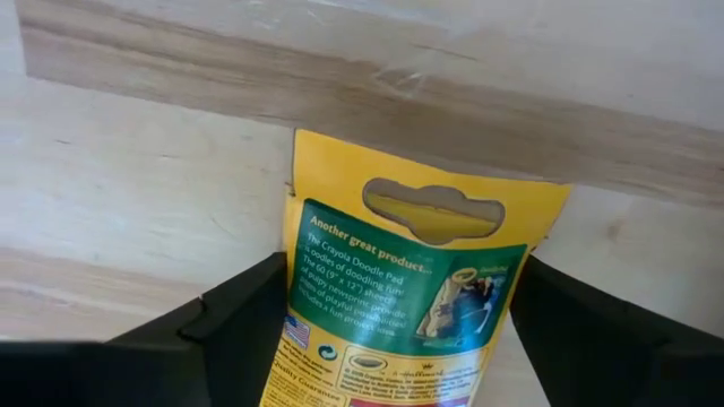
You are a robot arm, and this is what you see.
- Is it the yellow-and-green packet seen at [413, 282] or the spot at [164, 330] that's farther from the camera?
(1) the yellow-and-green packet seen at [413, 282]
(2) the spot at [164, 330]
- (1) the yellow-and-green packet seen at [413, 282]
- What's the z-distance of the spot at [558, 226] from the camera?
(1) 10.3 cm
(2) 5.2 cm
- (1) 10.3 cm
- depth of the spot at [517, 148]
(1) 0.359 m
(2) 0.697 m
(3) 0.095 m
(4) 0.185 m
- (3) 0.095 m
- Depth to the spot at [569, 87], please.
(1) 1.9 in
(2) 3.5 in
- (2) 3.5 in
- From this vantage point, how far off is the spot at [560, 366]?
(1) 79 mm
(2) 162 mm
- (1) 79 mm
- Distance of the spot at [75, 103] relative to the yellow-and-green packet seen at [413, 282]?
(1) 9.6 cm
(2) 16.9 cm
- (1) 9.6 cm
